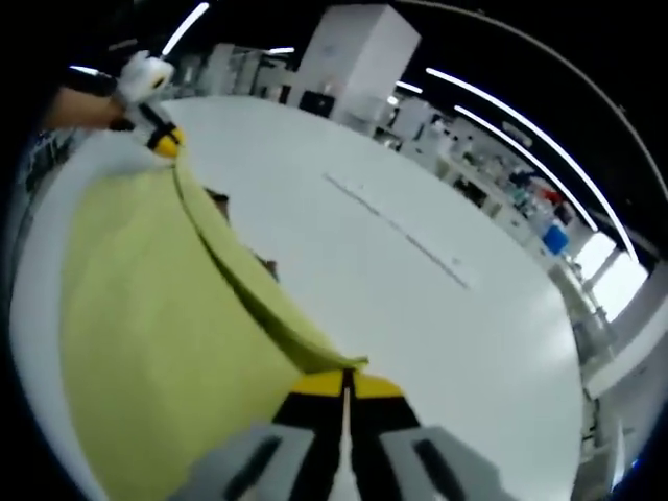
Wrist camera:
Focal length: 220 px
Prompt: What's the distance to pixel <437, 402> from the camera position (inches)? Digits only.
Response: 5.6

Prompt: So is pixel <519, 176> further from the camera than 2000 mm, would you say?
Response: Yes

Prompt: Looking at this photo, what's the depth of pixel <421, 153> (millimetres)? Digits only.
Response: 1870

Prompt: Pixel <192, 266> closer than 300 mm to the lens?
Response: Yes

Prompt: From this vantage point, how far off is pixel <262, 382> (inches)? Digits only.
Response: 4.4

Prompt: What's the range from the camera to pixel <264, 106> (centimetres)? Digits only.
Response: 87.4

